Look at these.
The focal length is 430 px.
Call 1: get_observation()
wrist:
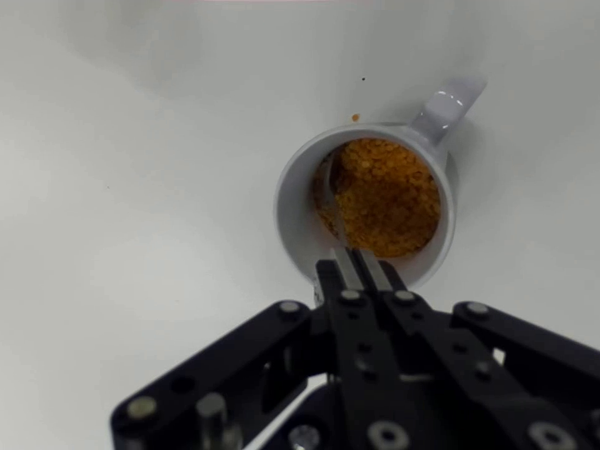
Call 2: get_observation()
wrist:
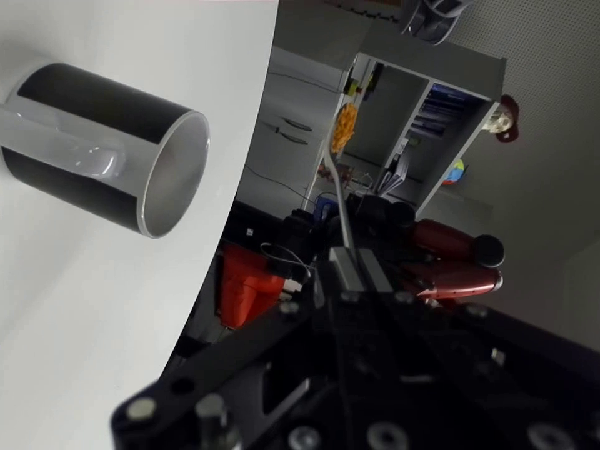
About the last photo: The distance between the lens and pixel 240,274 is 4409 mm.
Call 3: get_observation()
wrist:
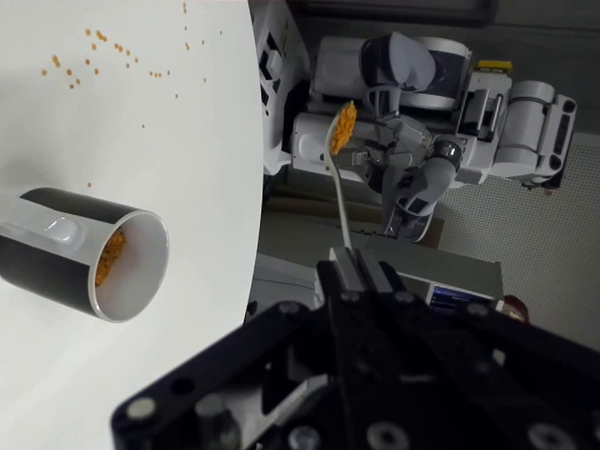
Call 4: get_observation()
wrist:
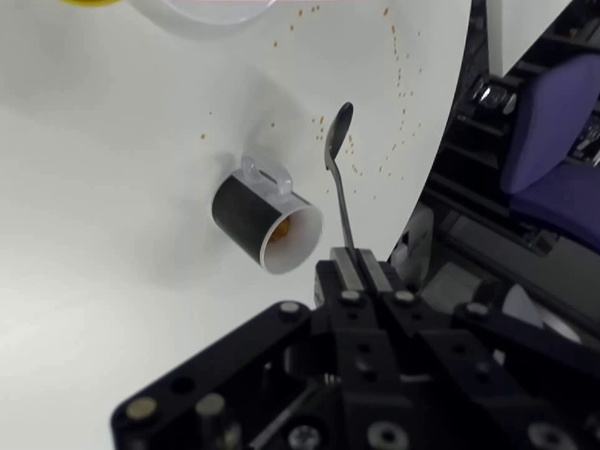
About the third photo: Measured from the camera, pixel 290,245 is 2601 mm away.
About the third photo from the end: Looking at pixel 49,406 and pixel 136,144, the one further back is pixel 49,406.
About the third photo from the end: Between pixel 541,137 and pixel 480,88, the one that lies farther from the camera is pixel 541,137.
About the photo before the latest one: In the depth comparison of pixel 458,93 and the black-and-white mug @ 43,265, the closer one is the black-and-white mug @ 43,265.
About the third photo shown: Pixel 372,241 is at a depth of 2688 mm.
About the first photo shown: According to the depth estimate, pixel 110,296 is 430 mm from the camera.
